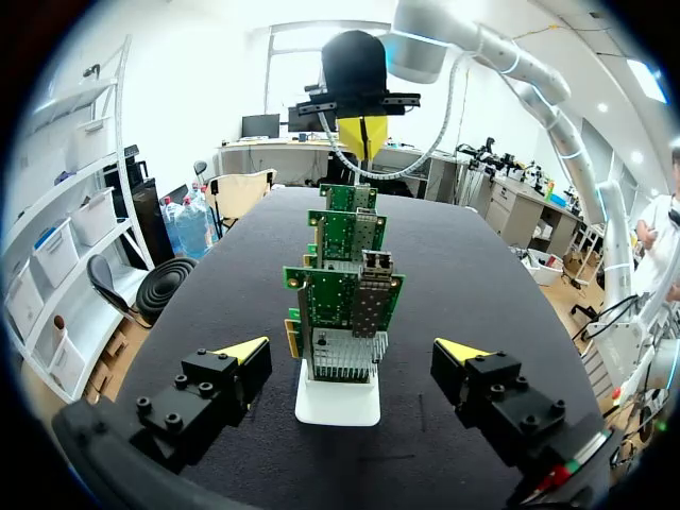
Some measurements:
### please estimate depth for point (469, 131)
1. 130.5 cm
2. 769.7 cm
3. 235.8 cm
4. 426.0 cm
3

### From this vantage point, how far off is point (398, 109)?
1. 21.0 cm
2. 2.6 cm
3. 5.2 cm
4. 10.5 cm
1

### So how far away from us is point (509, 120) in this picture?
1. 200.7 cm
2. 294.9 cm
1

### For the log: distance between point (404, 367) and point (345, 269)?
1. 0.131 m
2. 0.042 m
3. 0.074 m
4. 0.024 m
1

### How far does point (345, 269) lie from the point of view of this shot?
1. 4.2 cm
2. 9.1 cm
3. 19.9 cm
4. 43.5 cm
3

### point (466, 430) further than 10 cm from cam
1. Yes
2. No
1

